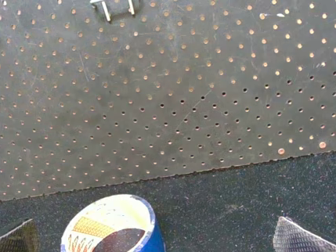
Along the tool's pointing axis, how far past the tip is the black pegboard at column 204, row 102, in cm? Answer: About 23.0 centimeters
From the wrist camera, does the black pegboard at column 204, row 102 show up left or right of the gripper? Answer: Right
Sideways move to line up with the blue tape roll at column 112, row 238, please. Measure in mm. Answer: 53 millimeters left
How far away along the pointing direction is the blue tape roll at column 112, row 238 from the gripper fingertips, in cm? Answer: About 13.3 centimeters
